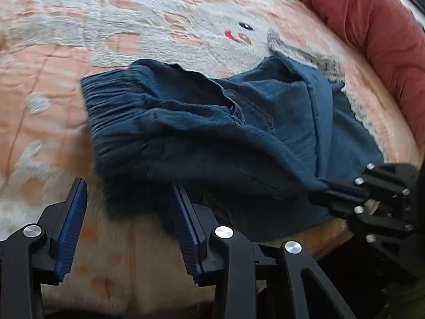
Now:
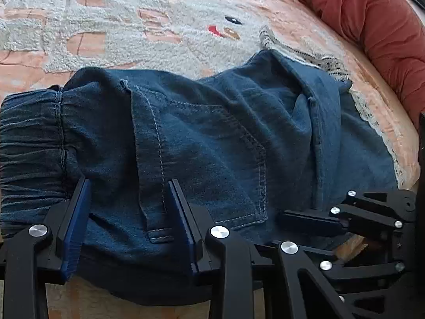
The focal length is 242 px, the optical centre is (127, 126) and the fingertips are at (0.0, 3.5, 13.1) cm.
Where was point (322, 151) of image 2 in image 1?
[318, 142]
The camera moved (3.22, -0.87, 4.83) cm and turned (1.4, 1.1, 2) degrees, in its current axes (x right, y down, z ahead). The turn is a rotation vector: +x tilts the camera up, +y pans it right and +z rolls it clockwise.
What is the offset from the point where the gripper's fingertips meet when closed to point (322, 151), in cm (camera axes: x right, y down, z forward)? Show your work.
Match in image 1: (318, 142)
Lens distortion: too large to triangulate
Depth by eye ≈ 17.3 cm
Right of the camera ≈ 18.5 cm
Down from the camera ≈ 2.4 cm
Offset = (right, down, depth) - fingertips = (18.5, 2.4, 17.3) - (0.0, 3.5, 13.1) = (18.5, -1.1, 4.2) cm
Between the fingers? no
